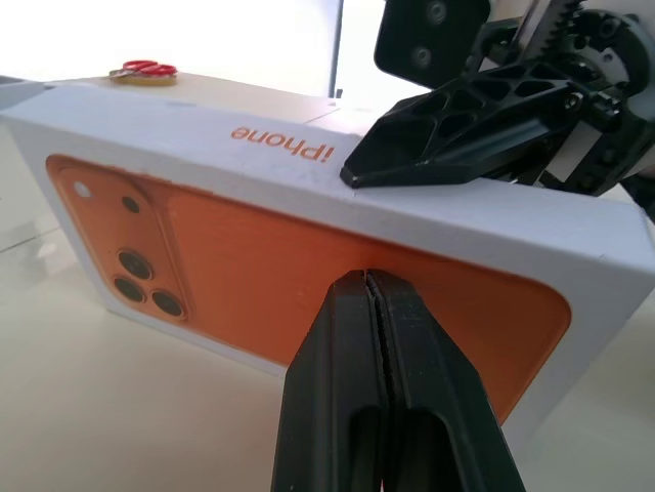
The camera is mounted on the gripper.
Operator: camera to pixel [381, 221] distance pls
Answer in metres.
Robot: Its depth is about 0.095 m.
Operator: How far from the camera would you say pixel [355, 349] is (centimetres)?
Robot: About 6.4 cm from the camera.
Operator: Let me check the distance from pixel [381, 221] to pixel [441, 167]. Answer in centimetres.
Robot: Close to 1.9 cm.
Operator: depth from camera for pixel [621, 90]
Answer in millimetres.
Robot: Roughly 117 mm from the viewpoint.
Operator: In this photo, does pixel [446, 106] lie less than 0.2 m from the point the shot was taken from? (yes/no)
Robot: Yes.
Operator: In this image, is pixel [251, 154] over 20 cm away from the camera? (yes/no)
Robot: No.
